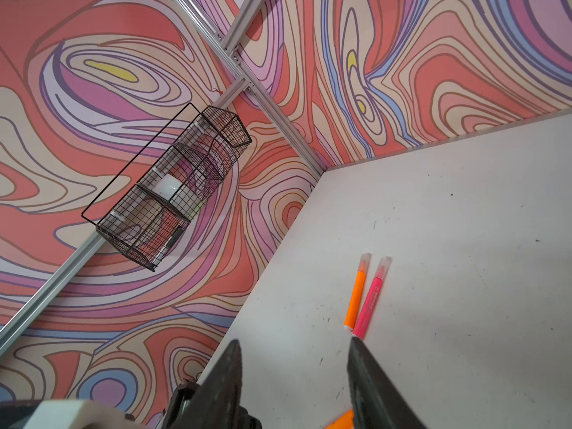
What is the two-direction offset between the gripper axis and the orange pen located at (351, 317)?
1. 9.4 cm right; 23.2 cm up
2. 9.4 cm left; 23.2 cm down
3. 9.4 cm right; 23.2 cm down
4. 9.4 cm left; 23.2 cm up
3
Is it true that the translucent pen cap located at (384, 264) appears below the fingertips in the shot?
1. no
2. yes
1
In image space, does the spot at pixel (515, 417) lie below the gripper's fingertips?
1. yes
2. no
1
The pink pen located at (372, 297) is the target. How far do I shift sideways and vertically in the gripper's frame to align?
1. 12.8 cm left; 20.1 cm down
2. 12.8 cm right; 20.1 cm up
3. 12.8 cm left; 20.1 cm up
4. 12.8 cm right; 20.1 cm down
4
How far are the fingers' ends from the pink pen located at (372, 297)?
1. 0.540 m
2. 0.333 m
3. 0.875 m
2
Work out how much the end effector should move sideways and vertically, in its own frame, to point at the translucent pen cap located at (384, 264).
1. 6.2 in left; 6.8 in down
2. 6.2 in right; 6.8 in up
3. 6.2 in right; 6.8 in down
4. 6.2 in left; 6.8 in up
3
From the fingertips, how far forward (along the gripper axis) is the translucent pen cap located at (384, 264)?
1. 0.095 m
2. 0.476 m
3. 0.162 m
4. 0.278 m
4
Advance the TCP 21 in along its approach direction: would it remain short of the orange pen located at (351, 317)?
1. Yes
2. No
2
